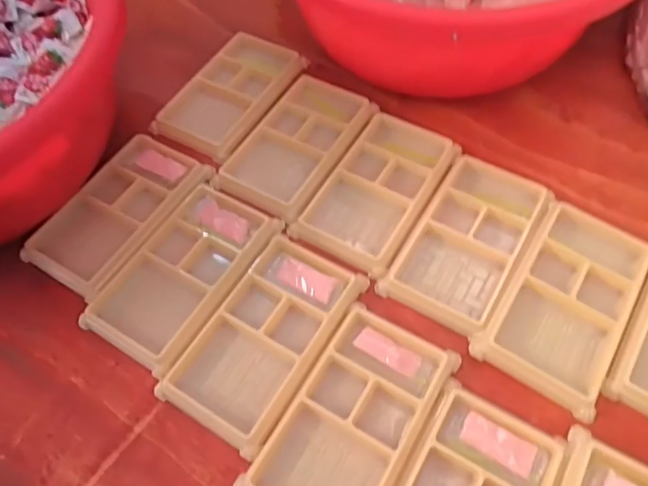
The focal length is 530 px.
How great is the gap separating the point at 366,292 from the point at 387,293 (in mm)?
14

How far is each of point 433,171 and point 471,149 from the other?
5.1 centimetres

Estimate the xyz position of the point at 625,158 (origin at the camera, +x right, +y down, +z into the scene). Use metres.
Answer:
(0.237, -0.066, 0.417)

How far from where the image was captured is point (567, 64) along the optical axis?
1.574ft

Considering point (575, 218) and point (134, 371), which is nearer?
point (134, 371)

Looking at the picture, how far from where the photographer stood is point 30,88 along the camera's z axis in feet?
1.280

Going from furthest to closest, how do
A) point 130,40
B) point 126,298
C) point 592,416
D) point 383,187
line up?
1. point 130,40
2. point 383,187
3. point 126,298
4. point 592,416

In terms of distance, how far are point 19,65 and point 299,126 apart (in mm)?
228

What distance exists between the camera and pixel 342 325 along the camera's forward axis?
34.8cm

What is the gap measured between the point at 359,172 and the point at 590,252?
17.7 centimetres

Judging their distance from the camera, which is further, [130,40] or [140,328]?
[130,40]

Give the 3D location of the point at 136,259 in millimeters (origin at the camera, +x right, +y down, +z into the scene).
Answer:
(-134, 12, 378)

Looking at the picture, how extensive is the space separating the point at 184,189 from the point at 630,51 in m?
0.394

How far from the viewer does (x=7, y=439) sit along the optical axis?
327 mm

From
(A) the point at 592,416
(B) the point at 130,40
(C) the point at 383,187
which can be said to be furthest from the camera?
(B) the point at 130,40

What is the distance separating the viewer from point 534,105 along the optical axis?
455 millimetres

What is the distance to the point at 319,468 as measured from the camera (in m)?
0.312

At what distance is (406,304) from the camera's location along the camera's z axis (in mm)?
361

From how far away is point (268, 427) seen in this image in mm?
320

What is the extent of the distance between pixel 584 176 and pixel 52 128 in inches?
14.94

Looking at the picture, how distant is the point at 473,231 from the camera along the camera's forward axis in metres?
0.379

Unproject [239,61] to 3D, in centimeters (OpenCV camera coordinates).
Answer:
(-7.6, -16.4, 47.9)

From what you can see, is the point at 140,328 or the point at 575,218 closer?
the point at 140,328
